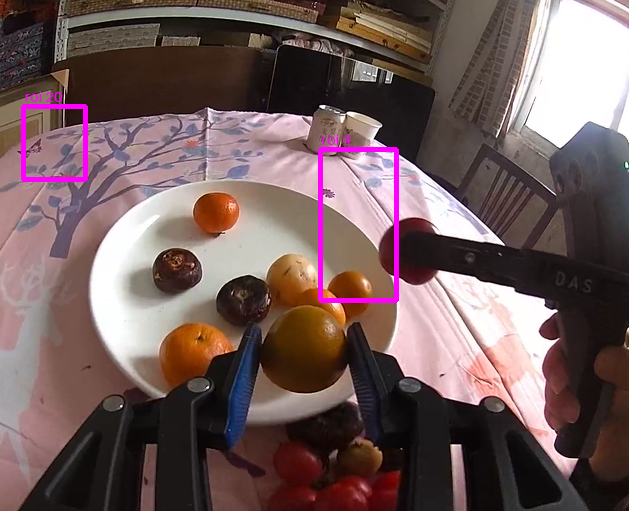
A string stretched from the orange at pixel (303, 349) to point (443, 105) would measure 180.8 cm.
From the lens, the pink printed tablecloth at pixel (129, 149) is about 39.4 cm away.
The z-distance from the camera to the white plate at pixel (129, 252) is 21.6 cm.
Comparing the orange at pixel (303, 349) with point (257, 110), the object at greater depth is point (257, 110).
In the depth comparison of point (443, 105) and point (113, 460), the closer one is point (113, 460).
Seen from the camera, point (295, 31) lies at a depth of 104.8 cm.
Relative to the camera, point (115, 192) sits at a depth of 29.8 cm.
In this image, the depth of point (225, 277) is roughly 24.6 cm.
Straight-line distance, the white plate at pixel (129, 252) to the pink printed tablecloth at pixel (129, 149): 29.4 cm.
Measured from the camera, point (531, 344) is 28.5 cm away.
